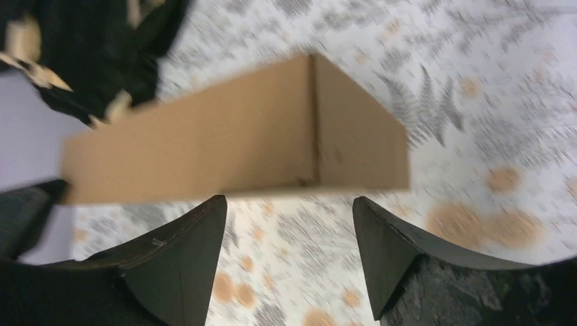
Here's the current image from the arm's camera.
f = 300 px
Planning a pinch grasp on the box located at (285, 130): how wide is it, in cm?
About 5.7 centimetres.

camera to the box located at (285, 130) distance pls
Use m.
Roughly 0.124 metres.

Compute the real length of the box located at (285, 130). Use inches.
I'd put the box located at (285, 130) at 10.2 inches.

